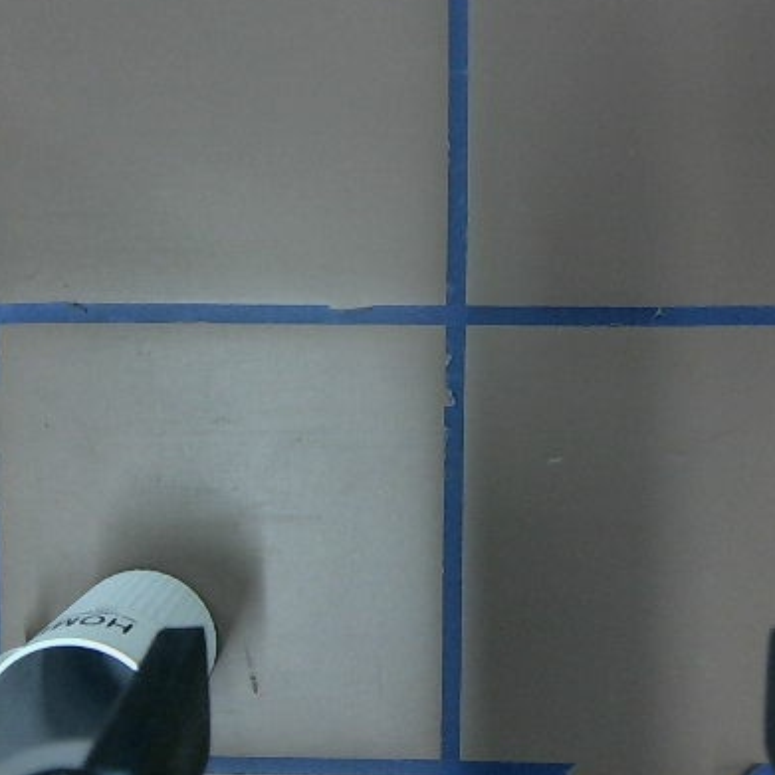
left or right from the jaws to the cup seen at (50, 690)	left
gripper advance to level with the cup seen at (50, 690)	10 inches
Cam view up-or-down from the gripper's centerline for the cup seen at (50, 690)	down
